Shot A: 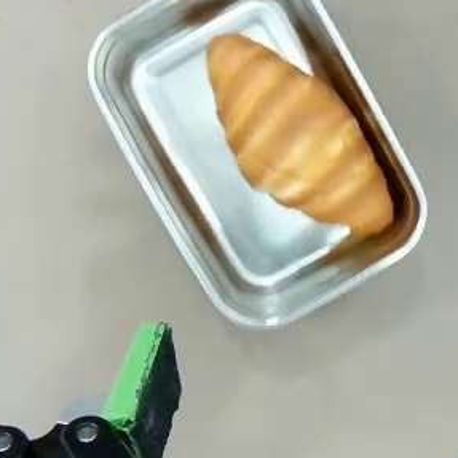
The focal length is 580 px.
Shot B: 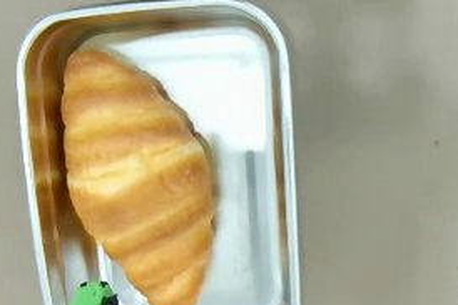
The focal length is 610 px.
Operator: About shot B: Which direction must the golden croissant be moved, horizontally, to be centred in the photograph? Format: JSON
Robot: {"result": "right"}
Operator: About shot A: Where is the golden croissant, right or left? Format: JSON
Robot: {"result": "right"}
